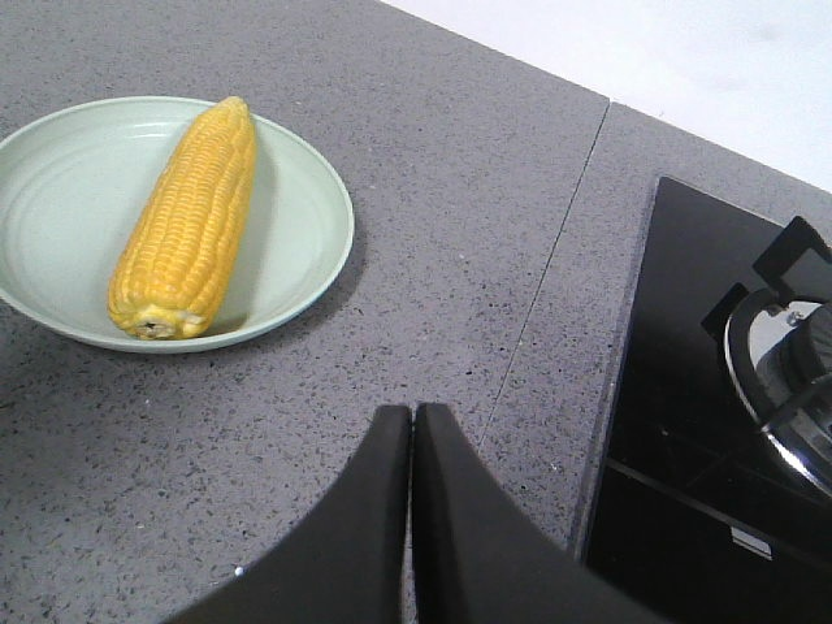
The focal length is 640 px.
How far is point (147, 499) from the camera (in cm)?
27.2
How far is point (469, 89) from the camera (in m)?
0.568
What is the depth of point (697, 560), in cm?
31.0
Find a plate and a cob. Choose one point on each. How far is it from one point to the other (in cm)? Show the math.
Plate: at (82, 168), depth ≈ 37.6 cm
Cob: at (169, 282), depth ≈ 28.9 cm
Gap across the image ≈ 10.8 cm
Depth gap = 37.6 - 28.9 = 8.7 cm
Total distance = sqrt(gap across the image^2 + depth gap^2) = sqrt(10.8^2 + 8.7^2) = 13.9 cm
